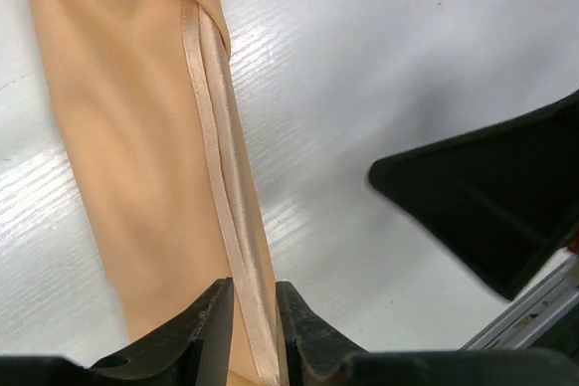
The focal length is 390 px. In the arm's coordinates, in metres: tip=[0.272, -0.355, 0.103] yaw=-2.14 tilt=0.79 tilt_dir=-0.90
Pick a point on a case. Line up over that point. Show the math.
Case: pixel (135, 179)
Going straight down, the gripper lands at: (218, 255)
Offset right in the picture ≈ -0.041 m
Offset up in the picture ≈ 0.042 m
Picture right, in the arm's axes = (cos(yaw), sin(yaw)) = (cos(-2.14), sin(-2.14)) = (-0.539, -0.842)
Picture up, in the arm's axes = (-sin(yaw), cos(yaw)) = (0.842, -0.539)
Move = offset right * picture right + offset up * picture up = -0.041 * (-0.539, -0.842) + 0.042 * (0.842, -0.539) = (0.057, 0.012) m
Goal = tip + move = (0.272, -0.355) + (0.057, 0.012) = (0.329, -0.343) m
Length of the move = sqrt(0.057^2 + 0.012^2) = 0.058 m
Lined up before moving (within 0.02 m)? 0.058 >= 0.02, so no
